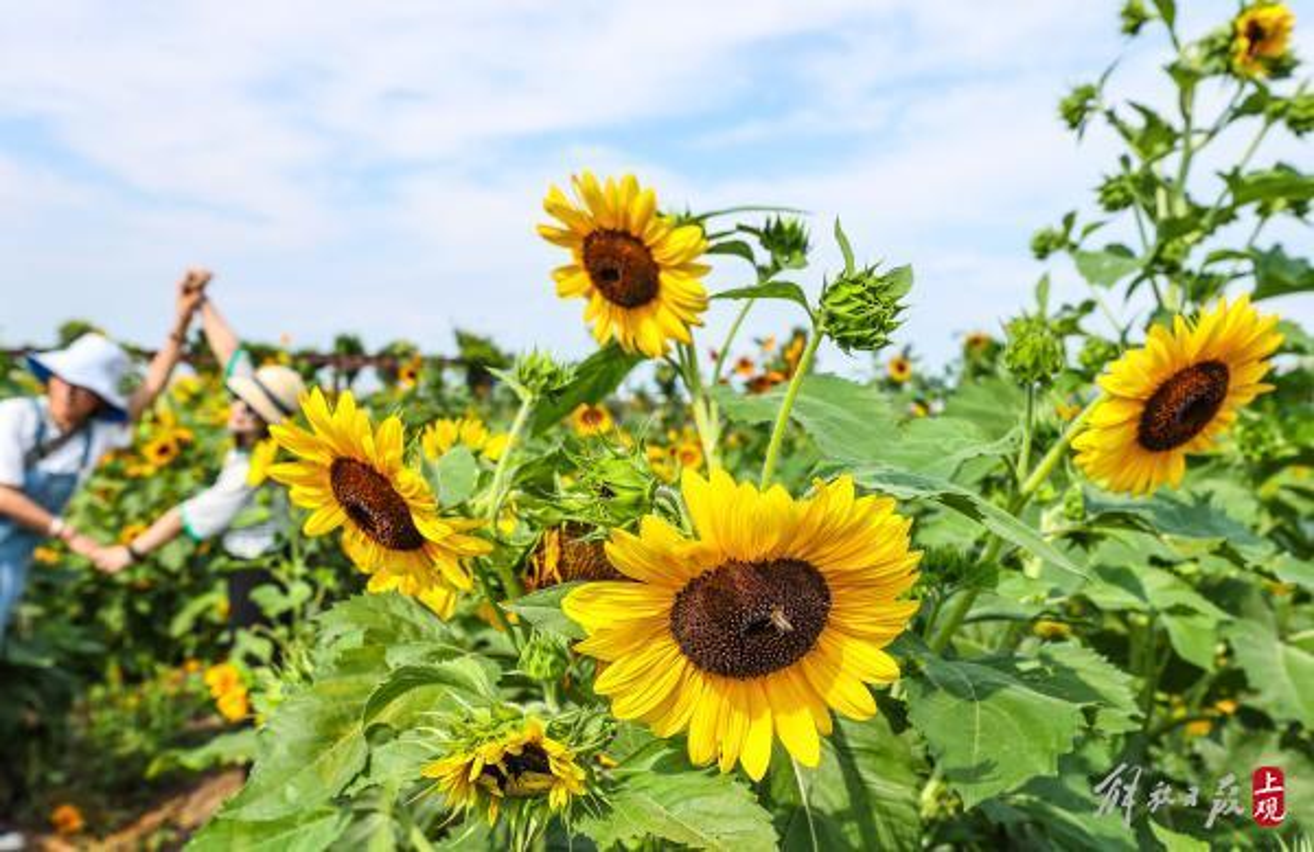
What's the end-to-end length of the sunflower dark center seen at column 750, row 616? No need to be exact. 7 cm
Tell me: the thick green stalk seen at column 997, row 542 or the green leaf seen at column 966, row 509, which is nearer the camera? The green leaf
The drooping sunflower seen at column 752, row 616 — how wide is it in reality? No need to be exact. 14 cm
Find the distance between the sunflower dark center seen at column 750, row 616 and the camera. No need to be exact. 78 cm
